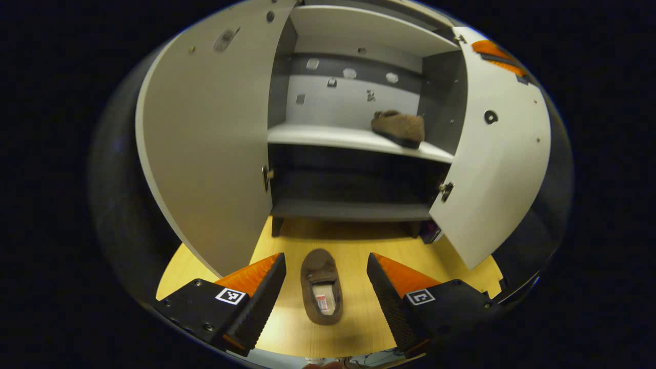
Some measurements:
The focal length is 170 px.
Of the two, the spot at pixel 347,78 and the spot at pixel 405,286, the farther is the spot at pixel 347,78.
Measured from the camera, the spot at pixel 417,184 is forty-eight centimetres away.
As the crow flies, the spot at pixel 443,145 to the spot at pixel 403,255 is thirty-nine centimetres.
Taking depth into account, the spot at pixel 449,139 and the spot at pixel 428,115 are fifteen centimetres apart.
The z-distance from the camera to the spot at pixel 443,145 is thirty-eight centimetres.
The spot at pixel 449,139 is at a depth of thirty-five centimetres.
